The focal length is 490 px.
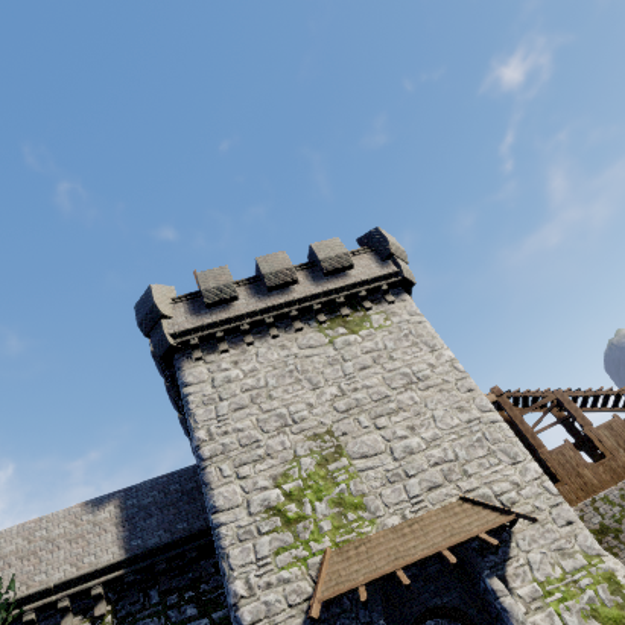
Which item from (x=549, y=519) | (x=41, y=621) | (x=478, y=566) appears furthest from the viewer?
(x=41, y=621)

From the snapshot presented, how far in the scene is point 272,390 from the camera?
56.1ft

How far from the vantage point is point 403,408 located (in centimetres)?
1629

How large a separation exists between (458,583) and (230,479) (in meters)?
7.12

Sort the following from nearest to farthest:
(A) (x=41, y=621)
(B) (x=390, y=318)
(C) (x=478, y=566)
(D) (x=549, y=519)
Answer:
(C) (x=478, y=566) → (D) (x=549, y=519) → (A) (x=41, y=621) → (B) (x=390, y=318)

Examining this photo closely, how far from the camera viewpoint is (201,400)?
16882 millimetres

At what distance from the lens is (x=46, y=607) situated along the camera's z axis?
1485cm

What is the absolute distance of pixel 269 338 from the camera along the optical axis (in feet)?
61.9

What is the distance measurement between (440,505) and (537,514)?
271 cm

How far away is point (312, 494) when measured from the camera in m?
14.2

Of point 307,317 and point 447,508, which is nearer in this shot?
point 447,508

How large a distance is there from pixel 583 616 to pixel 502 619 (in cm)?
194

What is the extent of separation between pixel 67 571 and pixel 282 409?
8.49 meters

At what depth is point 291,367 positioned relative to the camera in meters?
17.8

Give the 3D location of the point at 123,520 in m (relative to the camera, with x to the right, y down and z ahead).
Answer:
(-6.44, 7.21, 16.43)

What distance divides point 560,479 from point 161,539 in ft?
46.7

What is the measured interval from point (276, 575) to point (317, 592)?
4.91 feet

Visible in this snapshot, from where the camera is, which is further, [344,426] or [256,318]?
[256,318]

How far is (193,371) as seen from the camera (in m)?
17.8

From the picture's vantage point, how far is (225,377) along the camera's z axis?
17.6 meters

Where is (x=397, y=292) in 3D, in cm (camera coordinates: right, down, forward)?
(359, -72, 2048)

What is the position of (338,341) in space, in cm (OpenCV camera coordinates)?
(100, 121, 1863)

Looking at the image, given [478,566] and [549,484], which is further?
[549,484]
